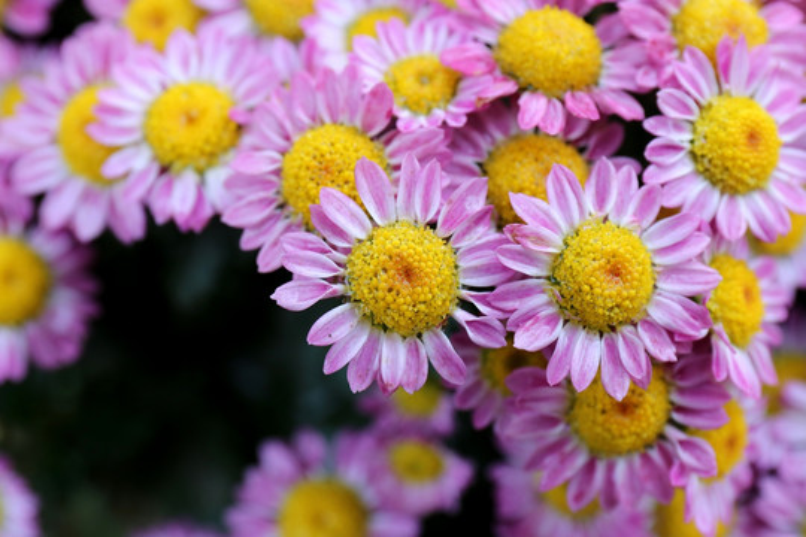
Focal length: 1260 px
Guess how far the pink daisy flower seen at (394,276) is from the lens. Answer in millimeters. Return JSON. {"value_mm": 187}
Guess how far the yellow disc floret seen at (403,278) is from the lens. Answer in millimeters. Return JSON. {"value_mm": 187}
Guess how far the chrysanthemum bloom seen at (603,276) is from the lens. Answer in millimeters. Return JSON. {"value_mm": 188}
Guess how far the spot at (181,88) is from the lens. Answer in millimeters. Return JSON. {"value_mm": 225}
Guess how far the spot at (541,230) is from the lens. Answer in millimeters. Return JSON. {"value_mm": 187}
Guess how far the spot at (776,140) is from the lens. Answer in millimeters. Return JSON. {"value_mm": 208}
